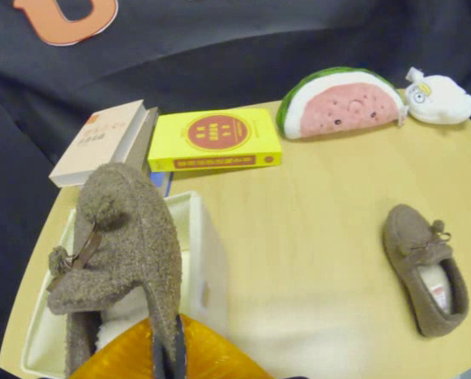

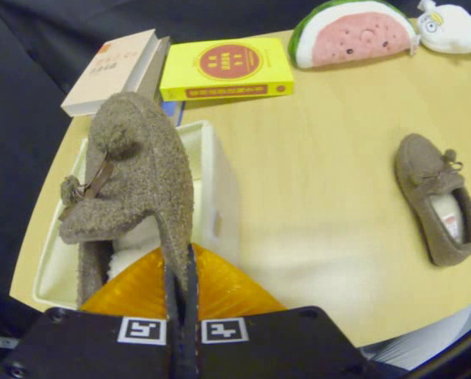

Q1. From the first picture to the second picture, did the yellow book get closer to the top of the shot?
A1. yes

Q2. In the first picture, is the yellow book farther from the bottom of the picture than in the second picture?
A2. no

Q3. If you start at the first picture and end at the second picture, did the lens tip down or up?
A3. down

